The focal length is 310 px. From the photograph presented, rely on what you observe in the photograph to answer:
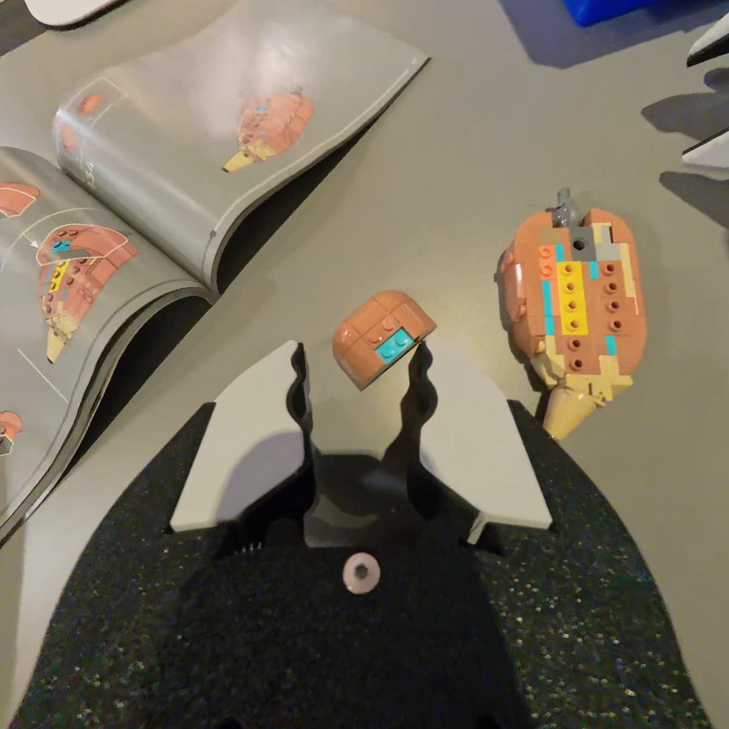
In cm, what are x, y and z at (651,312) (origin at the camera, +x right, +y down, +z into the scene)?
(13.1, -2.4, 13.9)

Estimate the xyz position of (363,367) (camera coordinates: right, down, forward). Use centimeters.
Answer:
(0.0, 0.1, 13.3)

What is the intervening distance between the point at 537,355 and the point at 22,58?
1.207 feet

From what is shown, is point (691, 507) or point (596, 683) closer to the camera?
point (596, 683)

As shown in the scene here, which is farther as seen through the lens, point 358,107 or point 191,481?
point 358,107

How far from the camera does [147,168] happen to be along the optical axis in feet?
0.490

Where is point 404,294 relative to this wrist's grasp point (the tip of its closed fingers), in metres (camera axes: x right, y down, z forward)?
(0.020, -0.024, 0.000)

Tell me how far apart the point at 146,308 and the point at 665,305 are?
23.0 cm

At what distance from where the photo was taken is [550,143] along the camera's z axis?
15.9cm

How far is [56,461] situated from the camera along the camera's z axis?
0.471 feet

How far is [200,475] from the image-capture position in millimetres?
70

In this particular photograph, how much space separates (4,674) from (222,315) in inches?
7.26

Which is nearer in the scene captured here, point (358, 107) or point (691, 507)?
point (691, 507)

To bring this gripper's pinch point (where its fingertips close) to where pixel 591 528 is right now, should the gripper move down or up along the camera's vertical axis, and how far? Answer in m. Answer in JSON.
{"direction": "down", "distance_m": 0.041}

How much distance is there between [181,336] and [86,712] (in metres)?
0.147

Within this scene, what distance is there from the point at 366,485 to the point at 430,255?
0.115 metres

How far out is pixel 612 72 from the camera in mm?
163

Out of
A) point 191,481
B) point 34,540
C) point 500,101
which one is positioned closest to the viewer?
point 191,481

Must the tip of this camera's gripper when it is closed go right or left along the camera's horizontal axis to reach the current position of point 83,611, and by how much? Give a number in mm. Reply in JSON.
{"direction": "left", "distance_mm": 44}

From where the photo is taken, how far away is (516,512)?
6.3 cm

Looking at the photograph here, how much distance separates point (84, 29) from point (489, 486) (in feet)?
1.168

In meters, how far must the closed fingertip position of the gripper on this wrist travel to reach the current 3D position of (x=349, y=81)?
0.154

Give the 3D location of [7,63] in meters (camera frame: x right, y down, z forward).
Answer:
(-0.238, -0.201, 0.204)

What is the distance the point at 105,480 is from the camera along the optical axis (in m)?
0.147

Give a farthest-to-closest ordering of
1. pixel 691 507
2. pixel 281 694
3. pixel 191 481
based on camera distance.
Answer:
pixel 691 507 → pixel 191 481 → pixel 281 694

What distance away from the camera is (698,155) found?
135 mm

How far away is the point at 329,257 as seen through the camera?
159 millimetres
